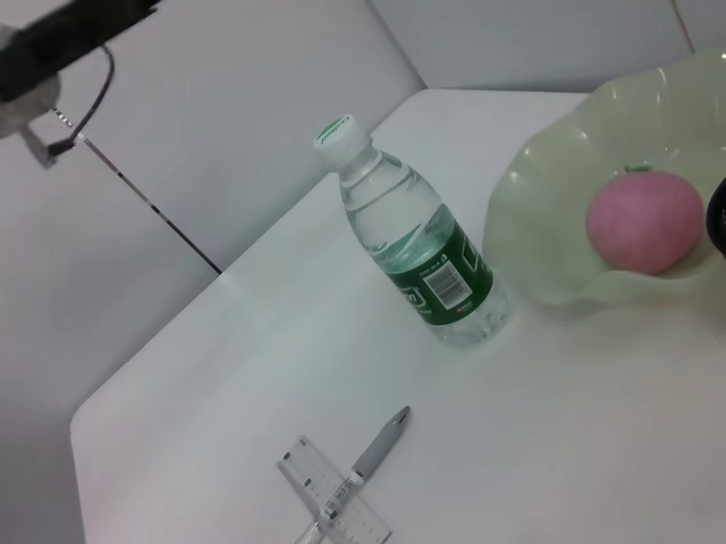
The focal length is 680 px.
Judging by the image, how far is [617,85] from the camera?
0.495 m

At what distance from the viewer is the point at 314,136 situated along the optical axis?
866mm

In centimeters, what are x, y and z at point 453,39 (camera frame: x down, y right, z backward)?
(-25.5, 9.0, -75.0)

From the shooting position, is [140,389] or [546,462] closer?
[546,462]

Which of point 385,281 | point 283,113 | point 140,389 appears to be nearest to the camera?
point 385,281

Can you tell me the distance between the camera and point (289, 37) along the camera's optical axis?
0.811 m

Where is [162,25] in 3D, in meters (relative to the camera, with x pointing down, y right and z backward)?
(-0.271, -0.226, -0.754)

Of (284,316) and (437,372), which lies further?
(284,316)

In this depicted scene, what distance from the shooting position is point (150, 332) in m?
0.845

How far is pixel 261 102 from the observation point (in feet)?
2.707

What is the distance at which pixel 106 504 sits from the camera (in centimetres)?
61.4

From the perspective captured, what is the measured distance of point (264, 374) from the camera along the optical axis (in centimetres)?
61.4

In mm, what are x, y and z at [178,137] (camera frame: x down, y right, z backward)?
(-158, -223, -802)

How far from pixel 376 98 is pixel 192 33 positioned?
9.30 inches

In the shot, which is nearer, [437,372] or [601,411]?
[601,411]

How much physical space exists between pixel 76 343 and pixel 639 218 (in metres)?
0.652

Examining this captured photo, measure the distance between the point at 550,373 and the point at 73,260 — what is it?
0.580m

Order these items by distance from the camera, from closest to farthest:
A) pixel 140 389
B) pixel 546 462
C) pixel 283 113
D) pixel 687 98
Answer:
pixel 546 462
pixel 687 98
pixel 140 389
pixel 283 113

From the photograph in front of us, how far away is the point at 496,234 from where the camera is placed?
464 mm

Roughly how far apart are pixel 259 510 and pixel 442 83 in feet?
1.827

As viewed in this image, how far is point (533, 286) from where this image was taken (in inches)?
16.06

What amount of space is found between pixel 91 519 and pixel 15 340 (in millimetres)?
262

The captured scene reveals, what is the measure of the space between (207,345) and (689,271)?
487 mm
